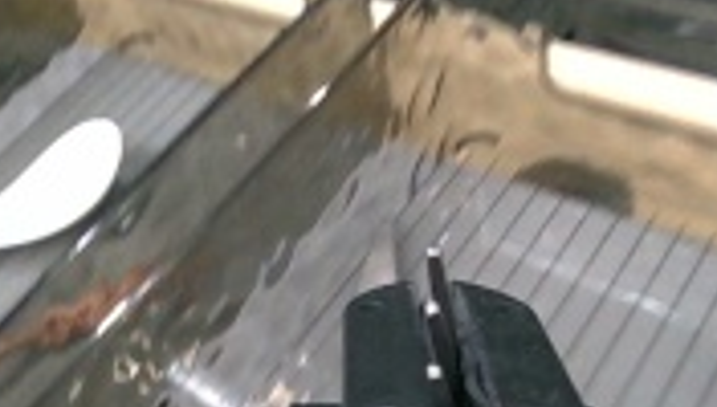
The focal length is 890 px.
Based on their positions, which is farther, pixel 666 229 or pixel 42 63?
pixel 42 63

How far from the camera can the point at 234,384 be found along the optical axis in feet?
0.90

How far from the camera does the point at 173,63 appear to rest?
0.41 meters

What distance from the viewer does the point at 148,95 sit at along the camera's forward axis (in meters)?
0.40

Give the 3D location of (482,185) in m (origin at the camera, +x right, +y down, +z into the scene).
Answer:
(0.045, -0.006, 0.325)

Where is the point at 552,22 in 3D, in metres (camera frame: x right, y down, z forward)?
(0.061, -0.057, 0.288)

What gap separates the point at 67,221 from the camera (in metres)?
0.33

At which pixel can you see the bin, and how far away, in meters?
[706, 87], 0.270 meters

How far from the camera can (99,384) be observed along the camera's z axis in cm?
22.3

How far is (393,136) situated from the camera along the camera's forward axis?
30.5 centimetres

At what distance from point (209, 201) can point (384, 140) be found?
0.208 feet

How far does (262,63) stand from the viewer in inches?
10.87

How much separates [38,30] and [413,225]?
8.39 inches

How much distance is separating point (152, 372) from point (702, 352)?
0.16 m

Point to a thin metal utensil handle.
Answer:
(437, 286)

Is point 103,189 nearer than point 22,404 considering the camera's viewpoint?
No

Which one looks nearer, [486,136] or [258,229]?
[258,229]

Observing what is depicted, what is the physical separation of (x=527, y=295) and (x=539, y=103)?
0.224 feet

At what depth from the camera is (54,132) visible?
388 millimetres
